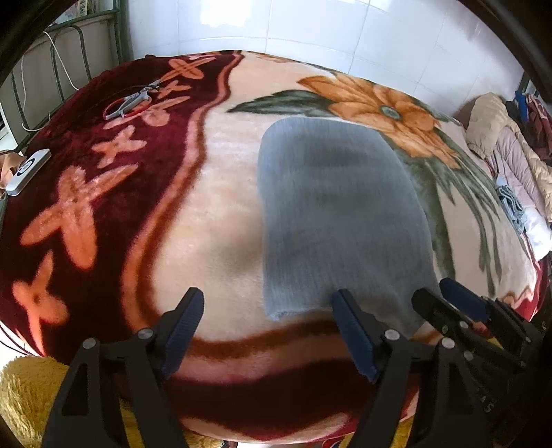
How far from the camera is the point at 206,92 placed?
14.20 inches

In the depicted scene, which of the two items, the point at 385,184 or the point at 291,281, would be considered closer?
the point at 291,281

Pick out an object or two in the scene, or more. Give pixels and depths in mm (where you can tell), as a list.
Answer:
- gray pants (338, 221): 153 mm
- small white gadget (28, 171)

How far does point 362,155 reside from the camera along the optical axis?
187 mm

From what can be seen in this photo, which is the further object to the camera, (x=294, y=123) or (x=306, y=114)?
(x=306, y=114)

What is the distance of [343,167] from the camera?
0.596 feet

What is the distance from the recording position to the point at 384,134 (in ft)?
1.064

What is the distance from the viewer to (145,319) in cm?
12.7

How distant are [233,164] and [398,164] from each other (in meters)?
0.183

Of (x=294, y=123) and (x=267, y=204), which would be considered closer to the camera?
(x=267, y=204)

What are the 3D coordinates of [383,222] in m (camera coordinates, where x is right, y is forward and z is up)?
(0.098, 0.158, 0.011)

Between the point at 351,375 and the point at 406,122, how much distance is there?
605 millimetres

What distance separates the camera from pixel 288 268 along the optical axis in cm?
13.2

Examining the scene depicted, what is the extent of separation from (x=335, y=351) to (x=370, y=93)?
641 millimetres

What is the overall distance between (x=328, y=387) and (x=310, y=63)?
0.873 meters

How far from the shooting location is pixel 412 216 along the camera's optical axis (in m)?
0.162

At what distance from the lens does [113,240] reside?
154 millimetres

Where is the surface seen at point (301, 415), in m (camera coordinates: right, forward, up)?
(0.024, 0.106, -0.126)
